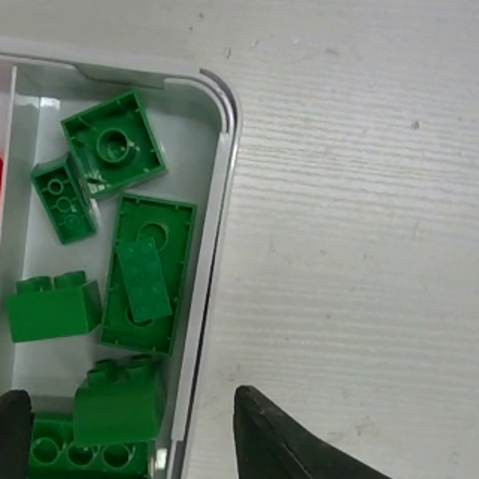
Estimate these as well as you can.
In the gripper's forward direction, the gap from the tips to the green brick at 48,306 measures 73 millimeters.
From the end effector fingertips to the small green lego at 54,179 it is 121 millimeters.
